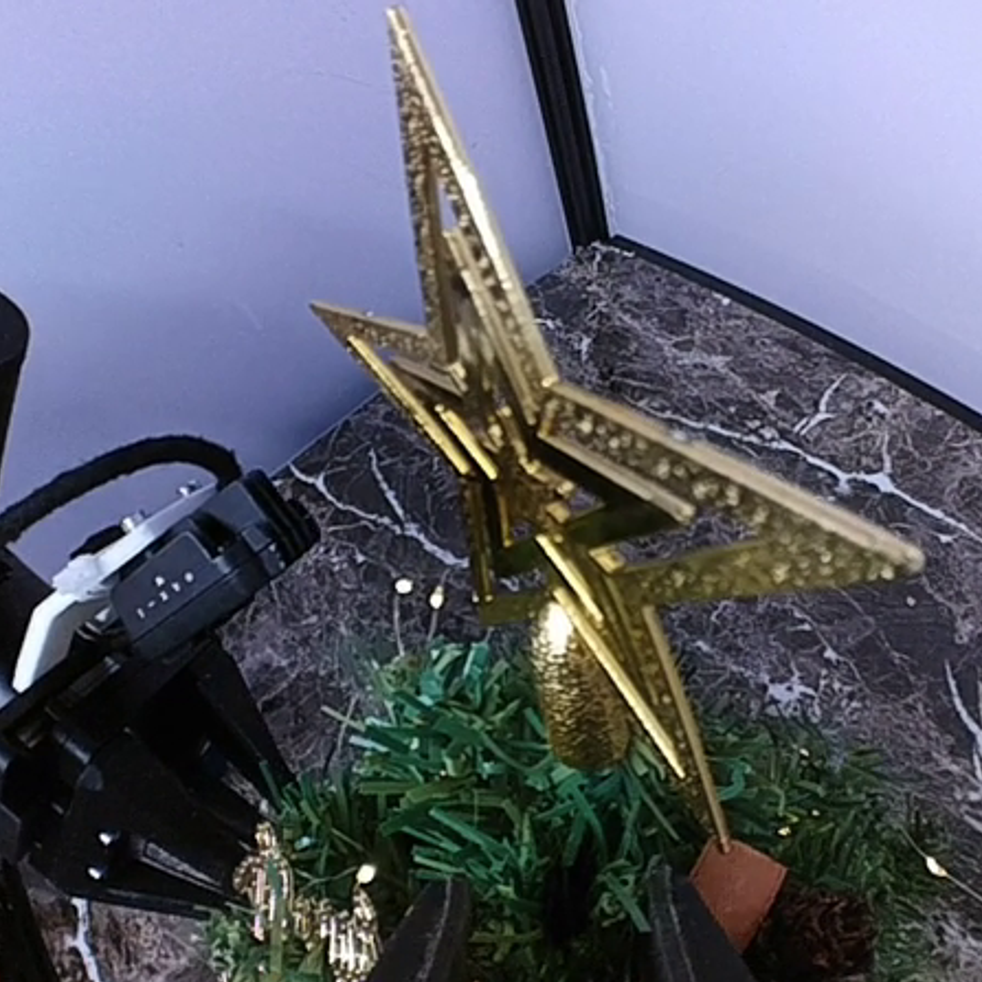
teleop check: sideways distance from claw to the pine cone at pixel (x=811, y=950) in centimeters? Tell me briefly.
Looks like 3.7 centimetres right.
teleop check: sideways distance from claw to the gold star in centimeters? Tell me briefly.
Looks like 0.3 centimetres left.
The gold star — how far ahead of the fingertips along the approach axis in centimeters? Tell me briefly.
1.0 centimetres forward.
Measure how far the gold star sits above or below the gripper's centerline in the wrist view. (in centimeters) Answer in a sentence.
That's 6.3 centimetres up, gripper frame.
